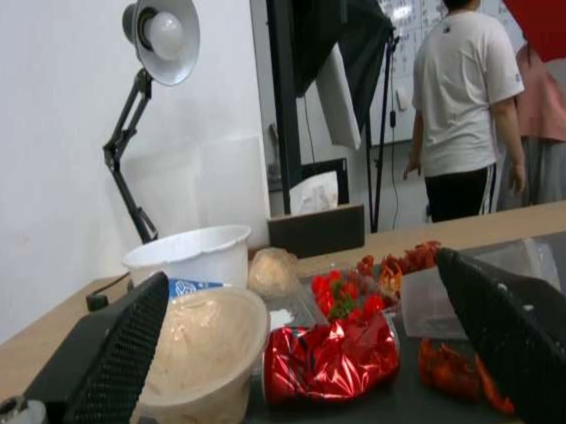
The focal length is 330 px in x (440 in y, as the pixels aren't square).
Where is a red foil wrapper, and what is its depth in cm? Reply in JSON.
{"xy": [331, 363], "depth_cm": 31.8}
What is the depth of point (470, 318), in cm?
10.3
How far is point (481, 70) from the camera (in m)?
1.563
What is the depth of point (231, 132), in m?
0.836
